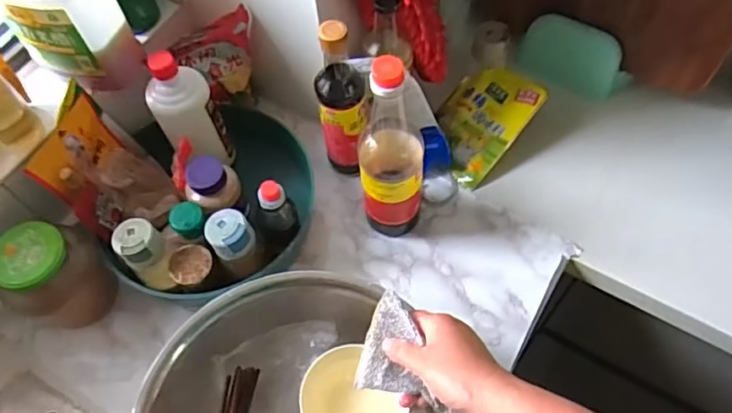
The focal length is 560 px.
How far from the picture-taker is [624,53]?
32.58 inches

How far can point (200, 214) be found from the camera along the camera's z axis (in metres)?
0.660

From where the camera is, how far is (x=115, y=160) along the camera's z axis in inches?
29.60

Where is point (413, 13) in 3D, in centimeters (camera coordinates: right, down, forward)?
(5.5, -22.0, 66.9)

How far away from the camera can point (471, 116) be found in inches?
31.95

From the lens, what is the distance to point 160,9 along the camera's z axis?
77.8 cm

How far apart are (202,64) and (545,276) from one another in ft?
1.733

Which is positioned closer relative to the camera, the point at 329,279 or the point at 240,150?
the point at 329,279

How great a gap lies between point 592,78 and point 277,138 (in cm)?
47.9

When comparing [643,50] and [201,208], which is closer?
[201,208]

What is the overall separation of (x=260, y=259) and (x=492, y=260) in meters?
0.304

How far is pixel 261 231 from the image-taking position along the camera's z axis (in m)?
0.696

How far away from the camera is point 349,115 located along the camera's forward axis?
715 millimetres

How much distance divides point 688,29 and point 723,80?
172 millimetres

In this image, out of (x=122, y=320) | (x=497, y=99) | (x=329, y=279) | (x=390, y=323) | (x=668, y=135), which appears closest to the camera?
(x=390, y=323)

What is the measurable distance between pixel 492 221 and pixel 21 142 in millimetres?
600

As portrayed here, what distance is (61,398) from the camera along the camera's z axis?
0.687 meters

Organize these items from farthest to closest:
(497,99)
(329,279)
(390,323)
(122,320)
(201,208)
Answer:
1. (497,99)
2. (122,320)
3. (201,208)
4. (329,279)
5. (390,323)

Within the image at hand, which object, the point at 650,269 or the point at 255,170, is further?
the point at 650,269

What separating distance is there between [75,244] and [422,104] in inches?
18.10

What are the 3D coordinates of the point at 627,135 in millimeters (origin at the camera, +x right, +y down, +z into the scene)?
(460, -123, 1001)

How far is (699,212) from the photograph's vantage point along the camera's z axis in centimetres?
97.3

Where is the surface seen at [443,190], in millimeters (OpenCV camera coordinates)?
(110, -21, 806)
